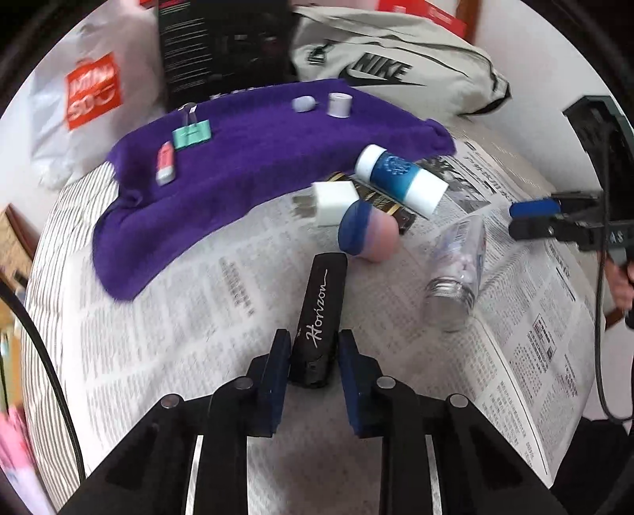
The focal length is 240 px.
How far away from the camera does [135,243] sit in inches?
5.00

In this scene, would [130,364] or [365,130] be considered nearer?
[130,364]

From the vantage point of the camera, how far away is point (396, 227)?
0.154m

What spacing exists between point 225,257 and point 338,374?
10.5cm

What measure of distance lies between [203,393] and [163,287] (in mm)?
78

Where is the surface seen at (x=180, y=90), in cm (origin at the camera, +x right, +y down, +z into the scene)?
(-21.1, -29.4, 25.8)

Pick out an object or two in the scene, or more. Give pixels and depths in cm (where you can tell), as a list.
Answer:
- clear jar (457, 273)
- newspaper (158, 317): 13.1 cm
- purple towel (257, 159)
- blue-and-white bottle (400, 180): 17.3 cm
- pink eraser (166, 163): 19.2 cm
- green binder clip (191, 135): 22.3 cm

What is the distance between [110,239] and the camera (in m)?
0.117

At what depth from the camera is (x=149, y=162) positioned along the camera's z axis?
20.9cm

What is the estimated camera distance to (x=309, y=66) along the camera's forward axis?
308 millimetres

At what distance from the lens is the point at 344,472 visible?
9.1 centimetres

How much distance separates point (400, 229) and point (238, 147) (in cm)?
18.6

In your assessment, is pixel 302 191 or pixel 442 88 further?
pixel 442 88

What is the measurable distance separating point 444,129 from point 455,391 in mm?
291

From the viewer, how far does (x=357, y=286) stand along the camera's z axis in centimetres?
15.2

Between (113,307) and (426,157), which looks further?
(426,157)

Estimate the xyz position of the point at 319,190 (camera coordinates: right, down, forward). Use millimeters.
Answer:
(4, -59, 162)

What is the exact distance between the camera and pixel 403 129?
0.679 ft
